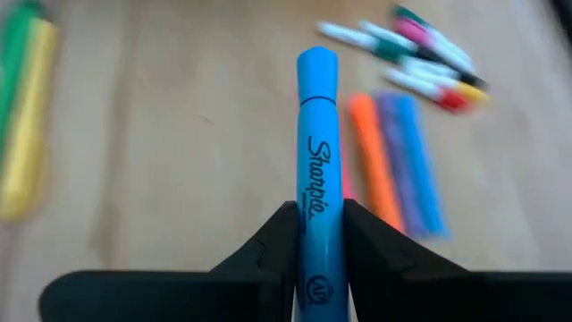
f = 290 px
How much distance separates the camera from the blue highlighter located at 318,170? Round it. 10 cm.
The spot at pixel 305,93 vs the spot at pixel 365,70, which is nearer the lens? The spot at pixel 305,93.
Camera-to-spot at pixel 74,248 range? Round it. 17 cm.
Does the gap between the lens and the spot at pixel 20,194 exceed 33 cm? No.
hey which is further back, the spot at pixel 532,114 or the spot at pixel 199,184 The spot at pixel 532,114.
What's the distance to the spot at pixel 255,260 from the camera position? Round it. 6 cm.
